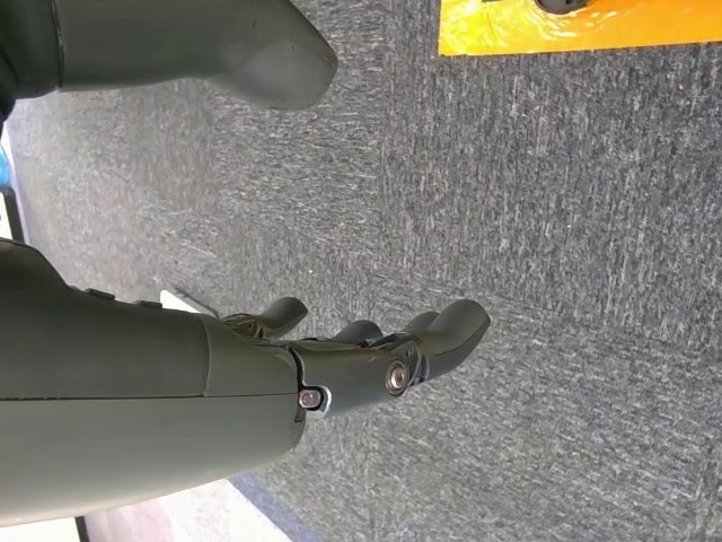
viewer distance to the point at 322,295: 0.872m
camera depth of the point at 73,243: 1.856m
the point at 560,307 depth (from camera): 0.573m
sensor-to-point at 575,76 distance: 0.508m
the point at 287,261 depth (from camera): 0.922m
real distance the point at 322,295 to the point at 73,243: 1.447m
